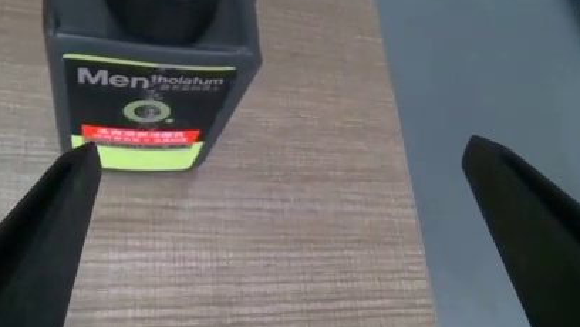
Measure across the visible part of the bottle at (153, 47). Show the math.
Actual size ≈ 6.1 cm
Endpoints: (47, 49), (258, 46)
Apparent size = √((258 - 47)² + (49 - 46)²) = 211 px
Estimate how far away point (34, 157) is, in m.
0.214
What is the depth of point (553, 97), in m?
1.427
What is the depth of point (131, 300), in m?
0.205
